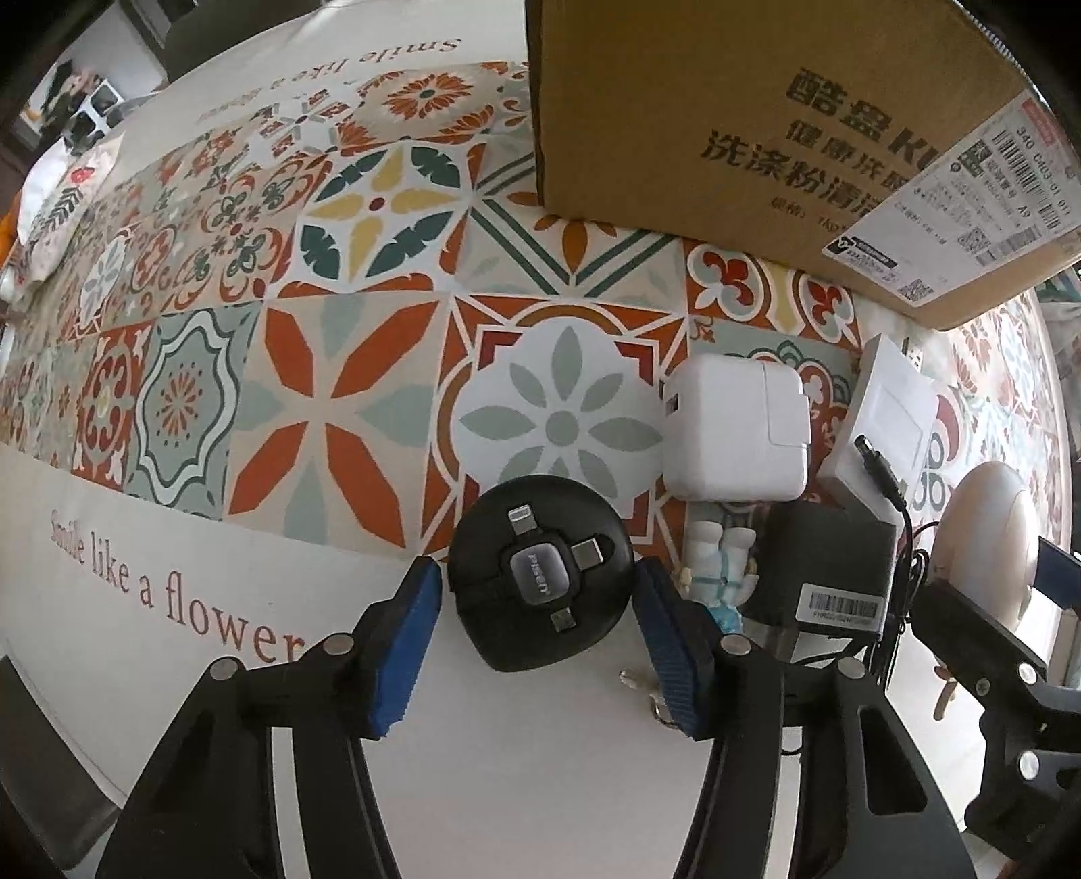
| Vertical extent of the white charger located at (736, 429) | 0.029 meters |
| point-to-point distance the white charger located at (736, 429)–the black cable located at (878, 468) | 0.068 meters |
